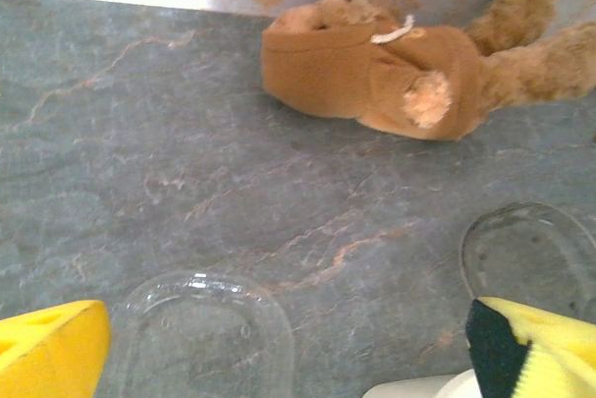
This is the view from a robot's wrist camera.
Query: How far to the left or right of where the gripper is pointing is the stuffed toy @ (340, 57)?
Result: 4.6cm to the right.
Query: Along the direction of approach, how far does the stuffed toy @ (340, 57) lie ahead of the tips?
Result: About 27.4cm.
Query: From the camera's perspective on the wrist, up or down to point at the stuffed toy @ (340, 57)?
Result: Up.
